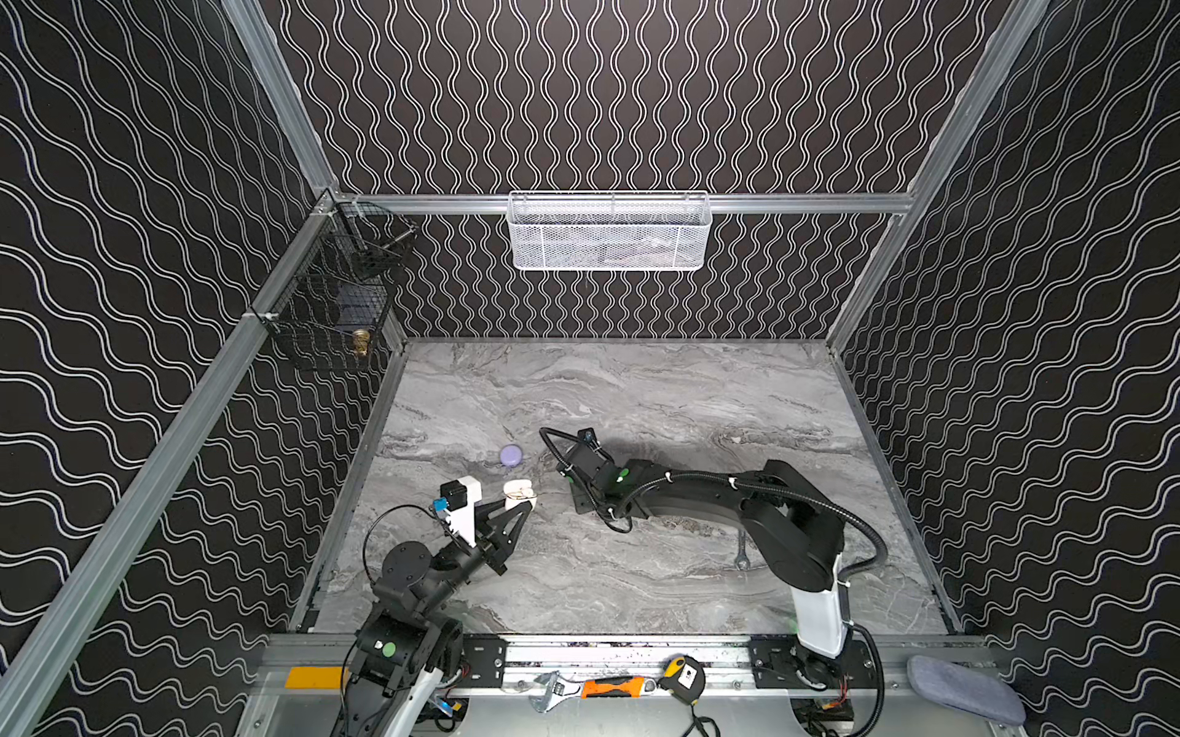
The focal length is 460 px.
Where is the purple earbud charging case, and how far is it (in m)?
(511, 456), 1.004 m
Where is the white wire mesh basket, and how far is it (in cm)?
(556, 231), 103.9 cm
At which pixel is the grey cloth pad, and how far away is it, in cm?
(968, 690), 71.3 cm
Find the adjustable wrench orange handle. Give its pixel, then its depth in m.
(560, 690), 0.734 m
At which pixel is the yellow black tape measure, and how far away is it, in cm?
(683, 677), 72.2 cm
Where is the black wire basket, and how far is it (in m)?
(332, 308), 0.956 m
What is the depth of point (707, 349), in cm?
121.6
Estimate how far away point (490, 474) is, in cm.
98.6
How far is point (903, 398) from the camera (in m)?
0.984
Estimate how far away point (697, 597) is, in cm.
83.2
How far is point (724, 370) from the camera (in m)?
1.169
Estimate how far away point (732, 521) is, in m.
0.537
